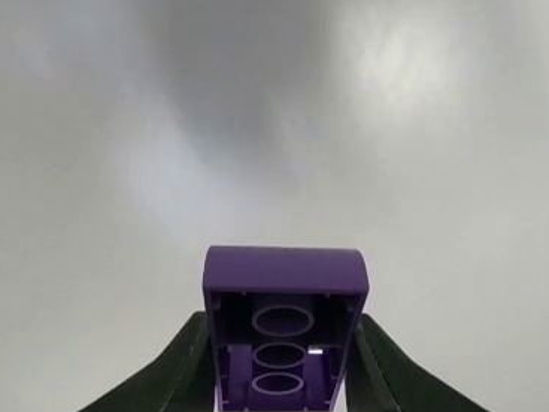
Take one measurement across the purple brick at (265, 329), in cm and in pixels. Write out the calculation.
Physical size: about 3.1 cm
Edge pixels: (209, 329), (355, 329)
Size in pixels = 355 - 209 = 146 px
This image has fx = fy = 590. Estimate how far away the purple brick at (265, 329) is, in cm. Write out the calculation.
Distance from the camera = focal length * physical size / size in pixels = 590 * 3.1 / 146 = 12.5 cm
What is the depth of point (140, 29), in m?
0.206
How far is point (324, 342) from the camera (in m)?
0.134
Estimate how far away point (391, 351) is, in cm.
11.4
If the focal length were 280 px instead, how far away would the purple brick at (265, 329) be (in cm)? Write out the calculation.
Distance from the camera = focal length * physical size / size in pixels = 280 * 3.1 / 146 = 5.9 cm
